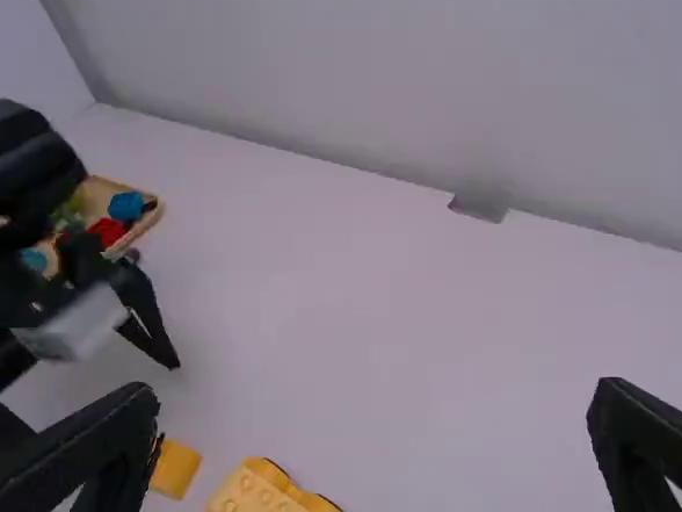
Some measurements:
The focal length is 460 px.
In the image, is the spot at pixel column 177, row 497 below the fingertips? yes
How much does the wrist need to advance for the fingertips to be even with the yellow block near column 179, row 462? around 158mm
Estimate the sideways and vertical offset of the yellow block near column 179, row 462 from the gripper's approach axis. 145mm to the left, 223mm down
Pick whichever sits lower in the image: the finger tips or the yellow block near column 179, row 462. the yellow block near column 179, row 462
